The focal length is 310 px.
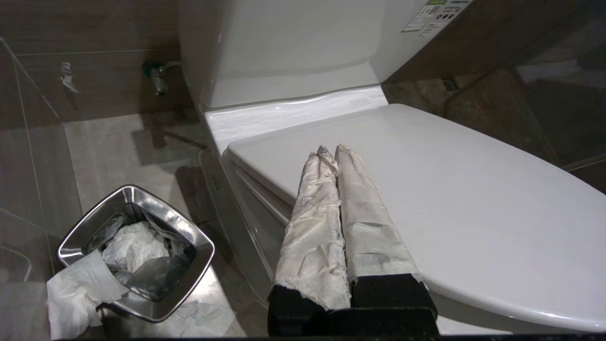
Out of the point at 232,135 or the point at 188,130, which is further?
the point at 188,130

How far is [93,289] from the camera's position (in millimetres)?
472

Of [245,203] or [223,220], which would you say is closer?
[245,203]

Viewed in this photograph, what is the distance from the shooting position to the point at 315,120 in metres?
0.610

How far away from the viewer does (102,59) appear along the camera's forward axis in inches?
26.83

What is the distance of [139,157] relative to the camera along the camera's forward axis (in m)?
0.898

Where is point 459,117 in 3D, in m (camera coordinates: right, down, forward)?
(0.666, -0.253, 1.298)

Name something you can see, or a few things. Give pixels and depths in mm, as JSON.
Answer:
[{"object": "square steel waste bin", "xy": [173, 215], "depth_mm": 580}]

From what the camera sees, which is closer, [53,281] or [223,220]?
[53,281]

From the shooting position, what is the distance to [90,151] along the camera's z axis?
2.780 feet

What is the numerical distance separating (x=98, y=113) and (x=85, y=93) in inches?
4.25

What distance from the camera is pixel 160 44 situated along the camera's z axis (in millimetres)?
694

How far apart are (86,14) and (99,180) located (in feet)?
1.436

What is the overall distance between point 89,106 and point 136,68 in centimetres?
19.2

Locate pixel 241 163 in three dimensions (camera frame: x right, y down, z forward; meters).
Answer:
(-0.092, -0.021, 0.466)

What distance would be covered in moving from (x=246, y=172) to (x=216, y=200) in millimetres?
464

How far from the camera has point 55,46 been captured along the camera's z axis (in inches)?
23.96

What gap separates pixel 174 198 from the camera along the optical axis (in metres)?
0.899
